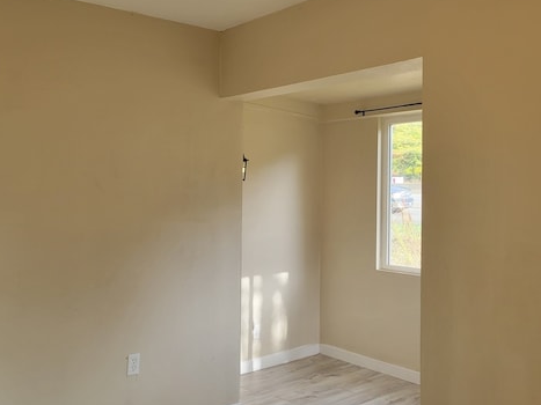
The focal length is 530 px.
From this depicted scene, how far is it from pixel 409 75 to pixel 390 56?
4.56 feet

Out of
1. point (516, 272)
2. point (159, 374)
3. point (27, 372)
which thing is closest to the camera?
point (516, 272)

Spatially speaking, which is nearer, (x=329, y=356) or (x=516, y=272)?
(x=516, y=272)

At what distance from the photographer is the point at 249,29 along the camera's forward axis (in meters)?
3.04

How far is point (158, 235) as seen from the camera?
3.02 metres

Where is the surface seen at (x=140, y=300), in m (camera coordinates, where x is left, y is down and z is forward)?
(0.72, 0.54, 2.96)

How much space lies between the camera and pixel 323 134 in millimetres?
4848

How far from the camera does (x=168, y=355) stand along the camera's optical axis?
3078 mm

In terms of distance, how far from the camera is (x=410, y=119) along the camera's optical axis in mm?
4200

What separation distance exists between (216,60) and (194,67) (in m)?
0.18

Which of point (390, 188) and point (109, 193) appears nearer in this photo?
point (109, 193)

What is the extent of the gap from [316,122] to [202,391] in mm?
2615

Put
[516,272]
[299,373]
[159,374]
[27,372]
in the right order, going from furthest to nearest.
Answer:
[299,373], [159,374], [27,372], [516,272]

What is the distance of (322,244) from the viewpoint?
4.89 m

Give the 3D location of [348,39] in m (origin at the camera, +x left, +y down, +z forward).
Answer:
(-0.37, -0.77, 2.47)

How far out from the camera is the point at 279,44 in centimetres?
285

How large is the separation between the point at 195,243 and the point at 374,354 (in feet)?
6.85

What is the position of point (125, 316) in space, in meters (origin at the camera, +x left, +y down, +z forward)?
(0.79, 0.62, 2.91)

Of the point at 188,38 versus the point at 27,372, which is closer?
the point at 27,372

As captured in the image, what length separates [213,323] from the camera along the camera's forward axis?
3.27 meters

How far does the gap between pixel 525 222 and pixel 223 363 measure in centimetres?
211

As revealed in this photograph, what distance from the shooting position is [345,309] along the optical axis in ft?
15.3

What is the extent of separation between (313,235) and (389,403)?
163 cm
